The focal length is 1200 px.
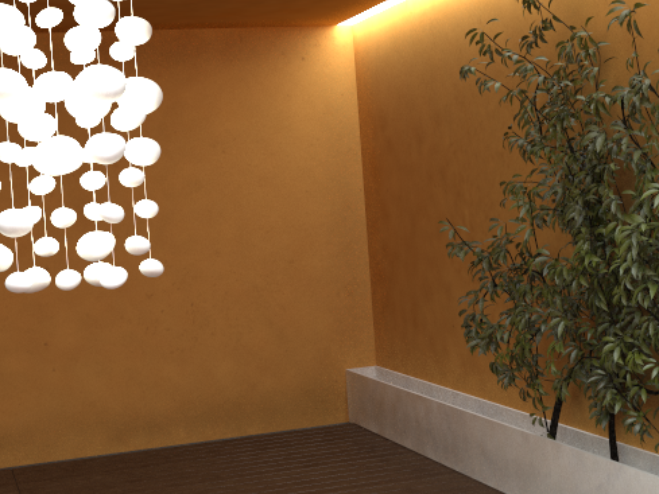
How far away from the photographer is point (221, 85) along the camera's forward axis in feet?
28.6

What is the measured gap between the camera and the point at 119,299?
850 centimetres

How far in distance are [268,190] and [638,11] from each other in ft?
12.7

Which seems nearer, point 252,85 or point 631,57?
point 631,57

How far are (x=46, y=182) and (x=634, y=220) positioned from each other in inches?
97.1

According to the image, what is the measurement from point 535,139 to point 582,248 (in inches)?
43.1

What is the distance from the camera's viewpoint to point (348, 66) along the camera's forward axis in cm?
902

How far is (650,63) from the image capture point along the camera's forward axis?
5.44 metres

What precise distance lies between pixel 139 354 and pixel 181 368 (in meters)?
0.32

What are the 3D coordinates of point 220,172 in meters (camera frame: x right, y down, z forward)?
(-0.80, -0.54, 8.72)

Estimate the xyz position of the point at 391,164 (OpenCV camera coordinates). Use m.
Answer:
(0.44, -0.59, 8.51)

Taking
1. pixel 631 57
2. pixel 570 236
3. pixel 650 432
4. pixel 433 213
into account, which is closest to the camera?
pixel 631 57

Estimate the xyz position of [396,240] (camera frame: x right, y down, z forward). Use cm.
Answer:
(48, -5, 853)

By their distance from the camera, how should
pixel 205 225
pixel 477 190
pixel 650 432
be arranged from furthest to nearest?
pixel 205 225 → pixel 477 190 → pixel 650 432

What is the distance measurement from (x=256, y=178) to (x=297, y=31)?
115 centimetres

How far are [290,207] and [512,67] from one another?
267 centimetres

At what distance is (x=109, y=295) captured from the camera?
8475mm

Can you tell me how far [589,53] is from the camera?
5.32m

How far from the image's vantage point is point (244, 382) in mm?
8812

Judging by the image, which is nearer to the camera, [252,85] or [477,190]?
[477,190]

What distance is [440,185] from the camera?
25.4 feet

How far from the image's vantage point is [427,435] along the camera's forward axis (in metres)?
7.64
